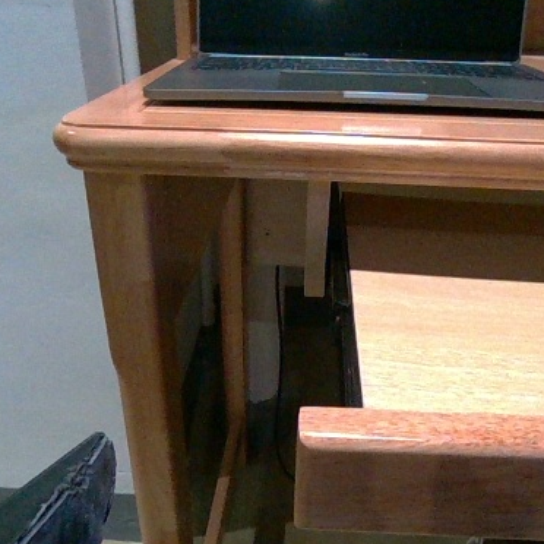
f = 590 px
Q: Ignoring left-right and up-down, how far ahead of the fingers along the approach axis is the desk leg located at (155, 223)?
A) 275 mm
B) 400 mm
C) 582 mm
A: A
Q: Estimate the left/right move needed to align the gripper with the desk leg located at (155, 223).
A) right: 95 mm
B) left: 95 mm
A: B
